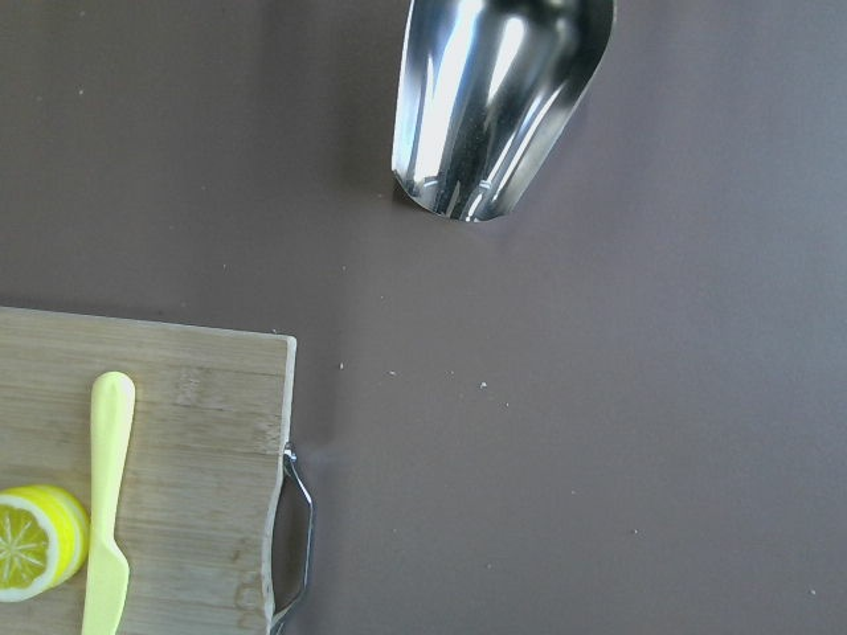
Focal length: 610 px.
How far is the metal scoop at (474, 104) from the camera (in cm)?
30.7
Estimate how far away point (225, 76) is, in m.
0.337
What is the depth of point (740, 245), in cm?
33.6
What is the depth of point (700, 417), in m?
0.344
